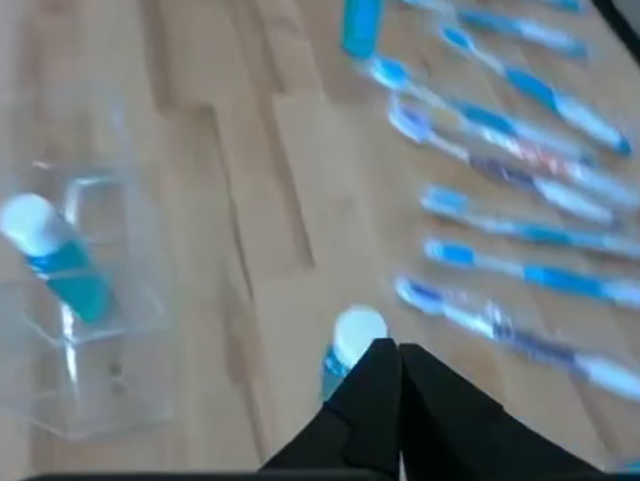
Query: How wide is the white-capped blue bottle near (31, 223) where the fingers would close on it? In inches, please. Leave out the unit.
Result: 1.0
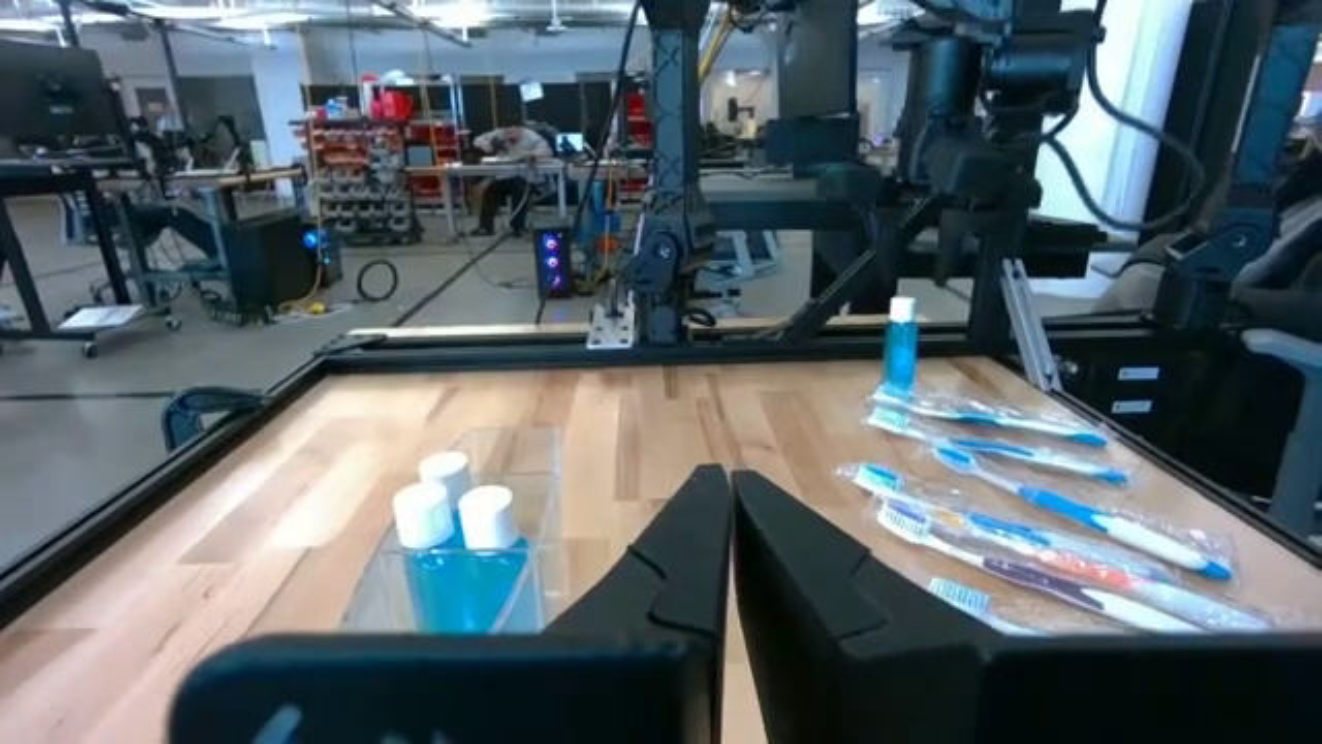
Query: How wide is the cap near (488, 503) where the fingers would close on it? In inches, please. Leave out the unit.
Result: 0.9
